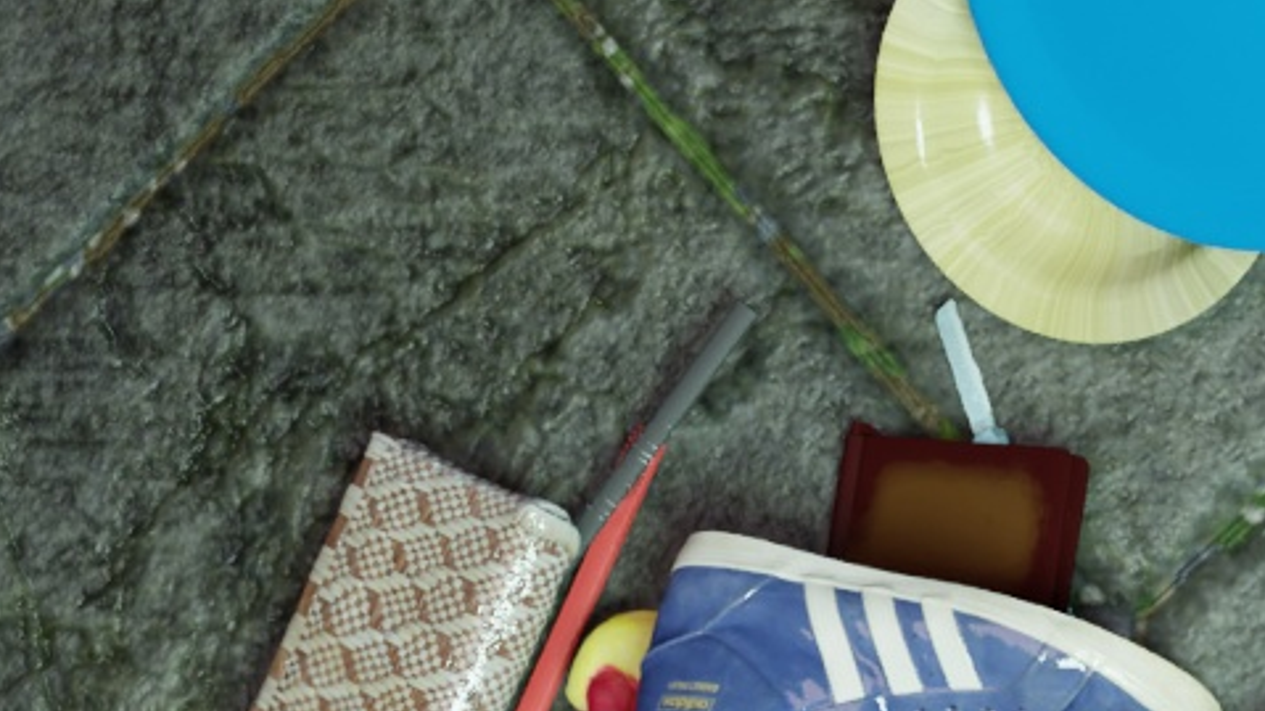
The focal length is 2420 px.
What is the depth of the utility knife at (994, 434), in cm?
101.5
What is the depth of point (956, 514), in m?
0.997
